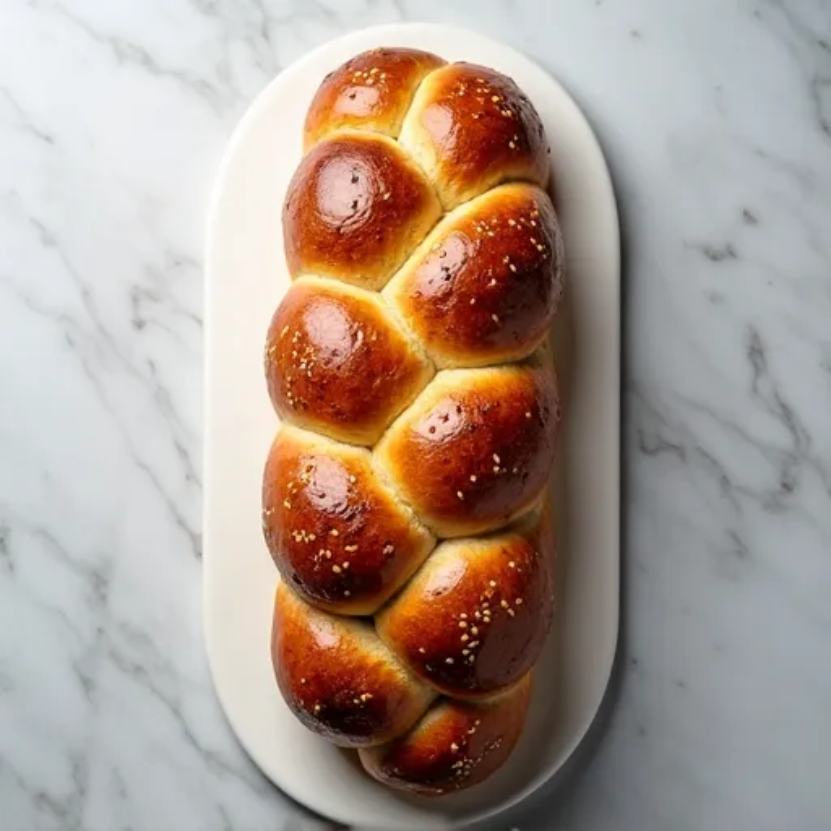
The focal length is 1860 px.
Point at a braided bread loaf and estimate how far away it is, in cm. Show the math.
Position in the image: (413, 419)
Edges: (413, 789), (419, 55)
Size in the image = sqrt((419 - 413)^2 + (789 - 55)^2) = 734 px
True size ≈ 31.5 cm
Distance from the camera = focal length * true size / size in the image = 1860 * 31.5 / 734 = 79.8 cm
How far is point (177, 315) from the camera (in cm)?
90.5
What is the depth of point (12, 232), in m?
0.907
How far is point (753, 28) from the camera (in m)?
0.919
